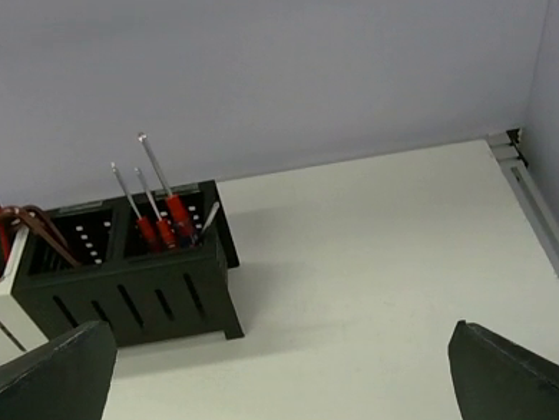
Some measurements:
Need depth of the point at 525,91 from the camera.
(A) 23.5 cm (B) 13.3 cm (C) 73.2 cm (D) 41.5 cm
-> C
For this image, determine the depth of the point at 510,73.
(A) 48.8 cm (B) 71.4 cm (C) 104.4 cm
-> B
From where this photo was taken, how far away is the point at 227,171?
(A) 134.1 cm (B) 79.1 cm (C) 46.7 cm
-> B
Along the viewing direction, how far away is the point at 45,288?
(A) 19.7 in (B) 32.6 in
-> A
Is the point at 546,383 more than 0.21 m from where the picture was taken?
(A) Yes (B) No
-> B
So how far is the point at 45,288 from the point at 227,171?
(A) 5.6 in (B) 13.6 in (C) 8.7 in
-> B
